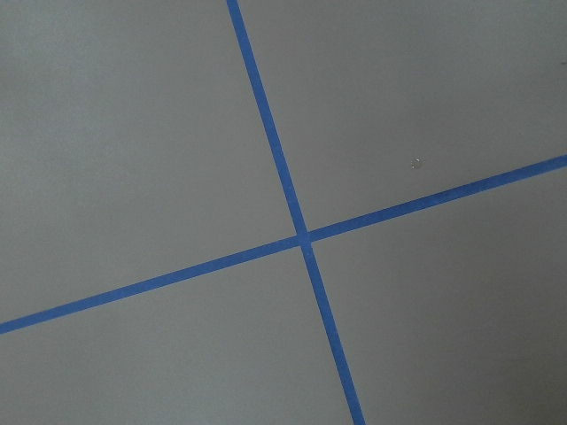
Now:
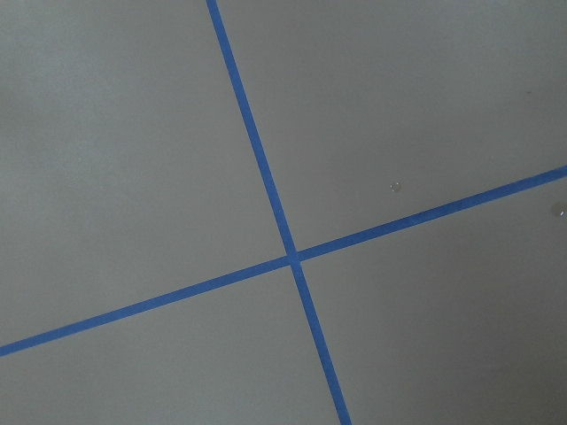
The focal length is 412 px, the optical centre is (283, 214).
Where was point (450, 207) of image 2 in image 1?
[475, 186]
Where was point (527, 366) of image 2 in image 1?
[550, 356]
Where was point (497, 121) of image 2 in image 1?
[530, 93]
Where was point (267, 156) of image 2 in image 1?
[278, 127]
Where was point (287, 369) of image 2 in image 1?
[295, 355]
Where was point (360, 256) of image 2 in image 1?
[375, 237]
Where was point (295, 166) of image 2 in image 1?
[308, 138]
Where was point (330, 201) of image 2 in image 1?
[344, 177]
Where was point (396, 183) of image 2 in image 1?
[417, 159]
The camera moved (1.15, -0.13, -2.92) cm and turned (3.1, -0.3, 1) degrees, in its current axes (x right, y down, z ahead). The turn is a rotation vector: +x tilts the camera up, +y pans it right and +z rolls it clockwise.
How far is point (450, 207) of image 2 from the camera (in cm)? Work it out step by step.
Match in image 1: (475, 186)
Lens distortion: small
With the camera's turn undone = (475, 186) rotated by (-3.1, 0.3, -1) degrees = (477, 205)
Parallax in x = 477 - 450 = 27 px
Pixels from centre = 477 - 283 = 194 px
Depth = (focal length · move right - pixels from centre · move ahead) / parallax = (412 · 1.15 - 194 · (-2.92)) / 27 = (473.8 - (-566.48)) / 27 = 1040.28 / 27 = 38.5 cm
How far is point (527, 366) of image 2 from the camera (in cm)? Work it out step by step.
Match in image 1: (550, 356)
Lens distortion: small
With the camera's turn undone = (550, 356) rotated by (-3.1, 0.3, -1) degrees = (561, 377)
Parallax in x = 561 - 527 = 34 px
Pixels from centre = 561 - 283 = 278 px
Depth = (focal length · move right - pixels from centre · move ahead) / parallax = (412 · 1.15 - 278 · (-2.92)) / 34 = (473.8 - (-811.76)) / 34 = 1285.56 / 34 = 37.8 cm
